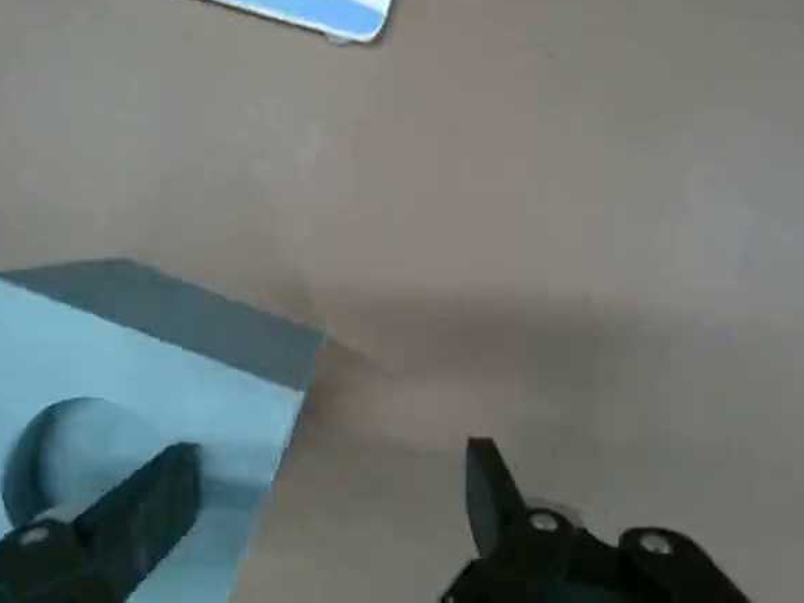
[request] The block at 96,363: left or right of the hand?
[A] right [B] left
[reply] [B] left
